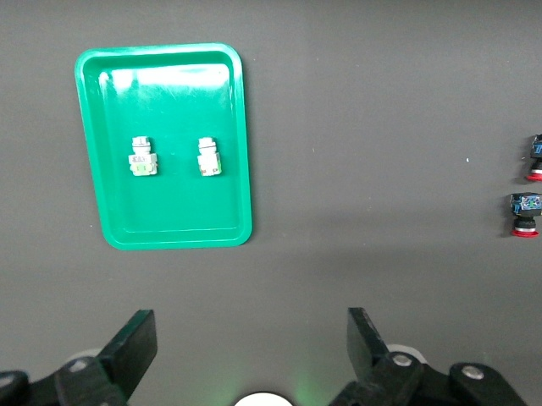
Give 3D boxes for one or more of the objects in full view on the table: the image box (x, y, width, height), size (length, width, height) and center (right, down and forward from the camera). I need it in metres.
green plastic tray: [75, 43, 177, 207]; [0.330, 0.262, 0.030]; [-0.170, -0.084, 0.554] m

